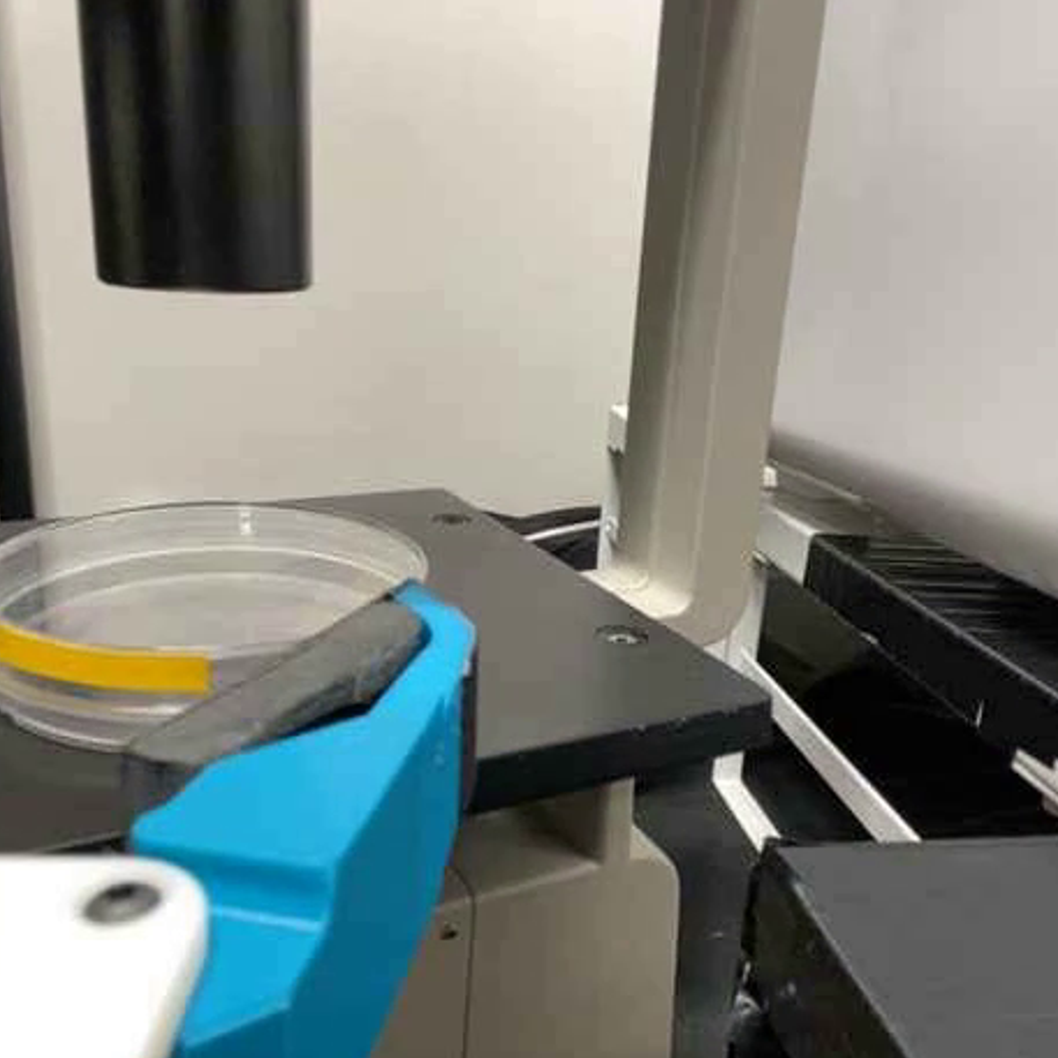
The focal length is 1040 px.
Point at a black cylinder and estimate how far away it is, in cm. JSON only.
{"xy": [190, 59], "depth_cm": 19.2}
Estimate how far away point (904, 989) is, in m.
0.166
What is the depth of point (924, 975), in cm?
16.9
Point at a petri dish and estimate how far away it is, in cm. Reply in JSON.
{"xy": [114, 649], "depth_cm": 17.2}
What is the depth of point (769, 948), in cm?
19.9
